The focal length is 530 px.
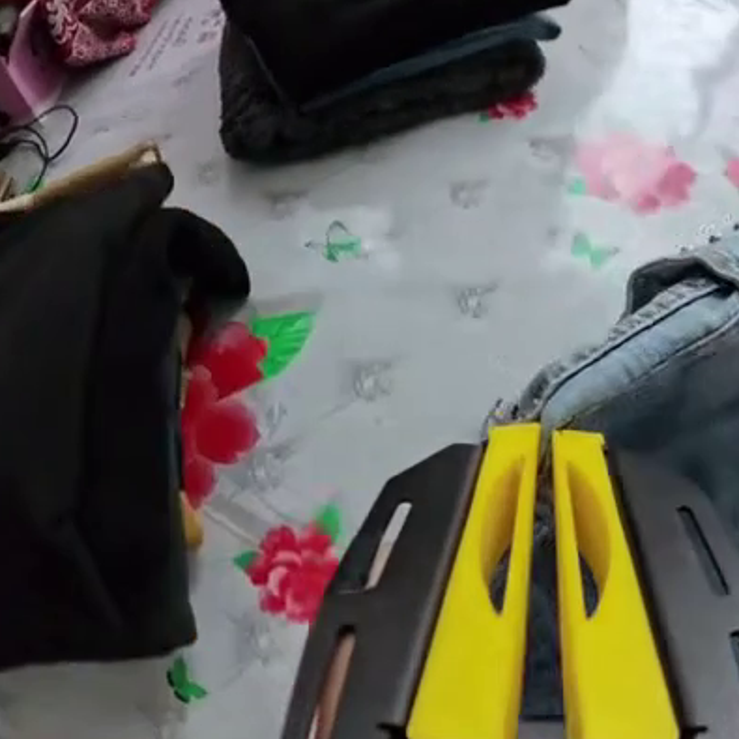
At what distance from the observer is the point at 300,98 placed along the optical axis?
0.66 meters

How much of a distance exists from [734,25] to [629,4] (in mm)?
244

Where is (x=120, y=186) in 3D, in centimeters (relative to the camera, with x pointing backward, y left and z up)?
(-48.2, 24.6, 17.3)

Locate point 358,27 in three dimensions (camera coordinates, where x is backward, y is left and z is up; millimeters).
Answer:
(-605, 44, 427)

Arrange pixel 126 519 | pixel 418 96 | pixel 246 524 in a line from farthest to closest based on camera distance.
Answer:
pixel 418 96
pixel 246 524
pixel 126 519

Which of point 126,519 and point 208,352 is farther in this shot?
point 208,352

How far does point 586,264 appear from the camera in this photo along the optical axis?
1.972 feet

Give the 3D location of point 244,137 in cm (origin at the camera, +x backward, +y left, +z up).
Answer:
(-69.0, 18.3, 30.6)

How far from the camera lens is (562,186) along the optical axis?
65.8 centimetres

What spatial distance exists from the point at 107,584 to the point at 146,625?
0.190 ft

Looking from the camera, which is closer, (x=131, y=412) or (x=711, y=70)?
(x=131, y=412)

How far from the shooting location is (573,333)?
1.855ft

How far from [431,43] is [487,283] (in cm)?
35.6

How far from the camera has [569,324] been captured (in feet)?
1.87

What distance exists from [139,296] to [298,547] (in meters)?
0.28

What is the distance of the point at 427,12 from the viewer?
61.4cm

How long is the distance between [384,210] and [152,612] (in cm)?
52.1

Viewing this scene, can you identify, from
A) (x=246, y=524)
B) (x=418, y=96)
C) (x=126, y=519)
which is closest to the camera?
(x=126, y=519)

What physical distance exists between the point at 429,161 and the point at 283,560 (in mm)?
535

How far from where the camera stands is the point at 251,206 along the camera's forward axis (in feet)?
2.35

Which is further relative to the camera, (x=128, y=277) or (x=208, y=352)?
(x=208, y=352)

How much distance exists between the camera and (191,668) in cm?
48.6

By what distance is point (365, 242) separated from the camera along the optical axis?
2.164ft
